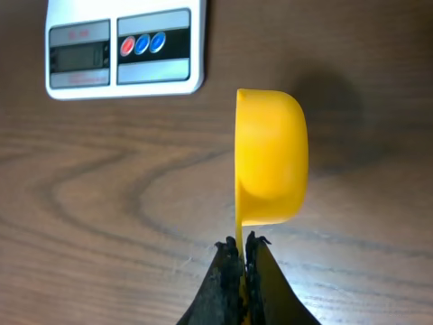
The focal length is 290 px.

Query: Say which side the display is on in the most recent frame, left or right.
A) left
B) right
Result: A) left
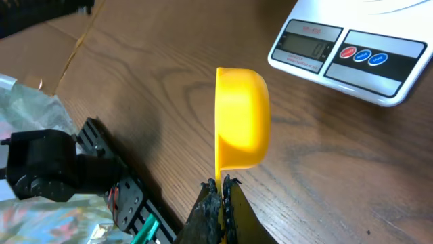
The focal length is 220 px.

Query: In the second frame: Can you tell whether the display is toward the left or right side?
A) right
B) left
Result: A) right
